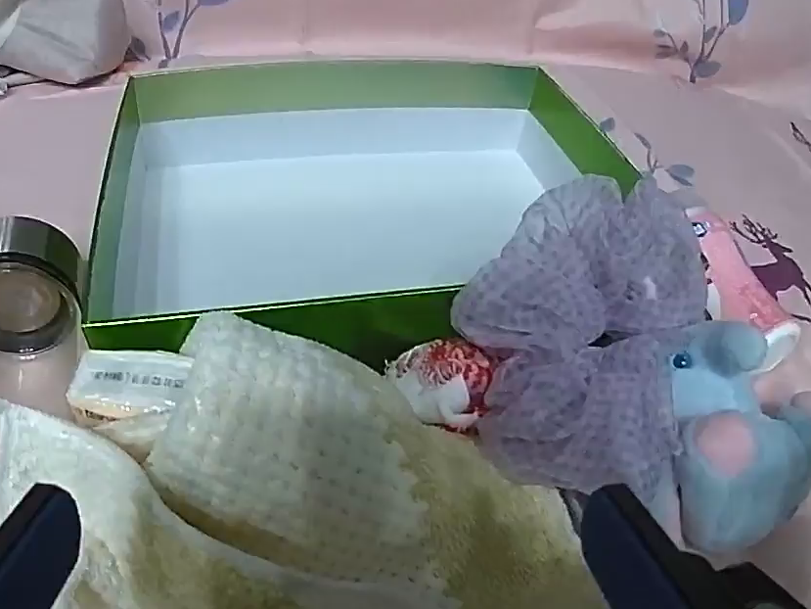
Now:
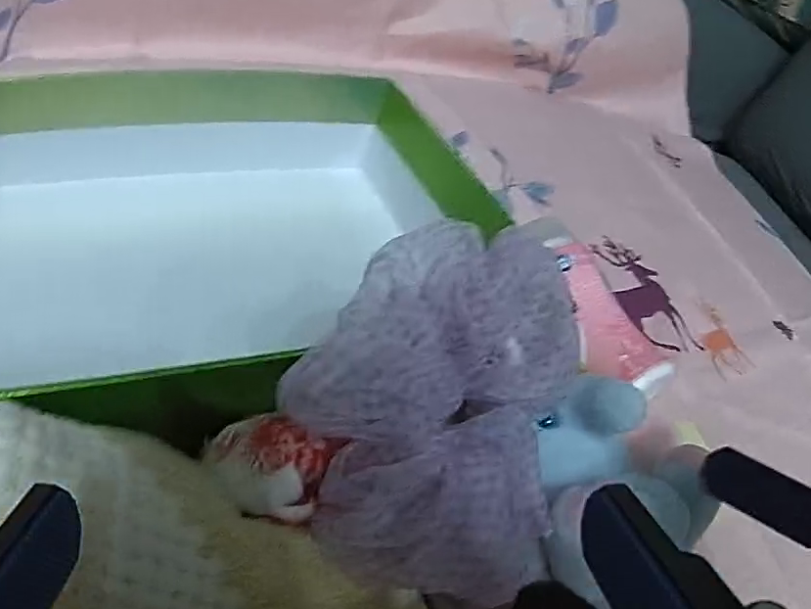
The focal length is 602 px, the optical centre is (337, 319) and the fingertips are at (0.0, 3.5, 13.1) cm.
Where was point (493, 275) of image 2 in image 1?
[629, 219]
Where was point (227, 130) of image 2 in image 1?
[395, 115]
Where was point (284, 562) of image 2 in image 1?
[450, 456]
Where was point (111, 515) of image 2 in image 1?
[311, 400]
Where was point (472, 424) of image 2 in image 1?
[614, 347]
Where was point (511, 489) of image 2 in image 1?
[645, 403]
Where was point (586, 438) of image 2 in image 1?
[715, 376]
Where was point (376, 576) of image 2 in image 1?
[527, 474]
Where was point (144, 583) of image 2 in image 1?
[334, 457]
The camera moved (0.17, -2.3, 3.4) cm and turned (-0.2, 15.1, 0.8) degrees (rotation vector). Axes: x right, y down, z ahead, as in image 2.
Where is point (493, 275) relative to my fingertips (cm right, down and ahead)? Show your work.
Match in image 1: (629, 219)
Lens distortion: too large to triangulate
Estimated depth ~ 18.0 cm
Right of the camera = (x - centre x) * depth / focal length = (493 - 337) * 18.0 / 602 = 4.7 cm
Down from the camera = (y - centre y) * depth / focal length = (275 - 319) * 18.0 / 602 = -1.3 cm
From the fingertips = (right, down, depth) - fingertips = (4.7, -1.3, 18.0) - (0.0, 3.5, 13.1) = (4.7, -4.8, 4.9) cm
Is that point where the fingertips would close? no
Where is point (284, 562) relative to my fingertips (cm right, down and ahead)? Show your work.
Match in image 1: (450, 456)
Lens distortion: too large to triangulate
Estimated depth ~ 15.2 cm
Right of the camera ~ -1.4 cm
Down from the camera ~ 6.5 cm
From the fingertips = (right, down, depth) - fingertips = (-1.4, 6.5, 15.2) - (0.0, 3.5, 13.1) = (-1.4, 3.0, 2.1) cm
Is that point where the fingertips would close? no
